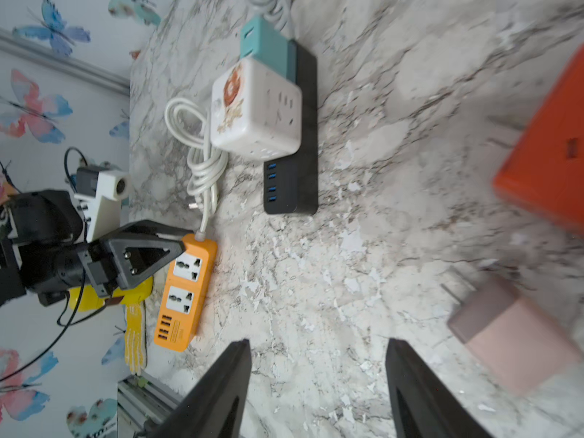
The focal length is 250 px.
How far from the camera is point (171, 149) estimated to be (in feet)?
1.638

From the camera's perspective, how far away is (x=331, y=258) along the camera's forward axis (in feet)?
0.773

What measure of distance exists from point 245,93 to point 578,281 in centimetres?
23.3

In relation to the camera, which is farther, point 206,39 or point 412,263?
point 206,39

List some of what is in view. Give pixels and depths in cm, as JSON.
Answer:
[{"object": "black strip", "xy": [291, 189], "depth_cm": 23.2}, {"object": "white cube adapter", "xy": [254, 109], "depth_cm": 18.1}, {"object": "counter", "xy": [338, 265], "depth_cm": 23.0}, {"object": "teal plug", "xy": [265, 41], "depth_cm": 20.4}, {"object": "pink plug", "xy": [509, 333], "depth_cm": 12.4}]

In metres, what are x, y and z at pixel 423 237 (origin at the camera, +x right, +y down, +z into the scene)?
(0.100, 0.013, 0.179)

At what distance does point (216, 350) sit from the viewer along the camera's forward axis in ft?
1.196

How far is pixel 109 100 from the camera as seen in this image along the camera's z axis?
712mm

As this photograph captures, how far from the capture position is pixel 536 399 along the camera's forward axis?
13.5 centimetres

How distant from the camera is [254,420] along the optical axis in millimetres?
304

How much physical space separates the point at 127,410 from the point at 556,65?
33.77 inches

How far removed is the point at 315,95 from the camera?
251mm

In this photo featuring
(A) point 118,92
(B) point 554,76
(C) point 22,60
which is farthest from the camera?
(A) point 118,92

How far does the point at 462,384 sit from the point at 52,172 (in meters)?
0.847

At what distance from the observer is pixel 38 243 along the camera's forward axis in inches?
12.92

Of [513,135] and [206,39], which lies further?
[206,39]

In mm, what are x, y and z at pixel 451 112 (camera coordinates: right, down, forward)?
(116, -72, 169)

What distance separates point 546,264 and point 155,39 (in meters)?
0.767
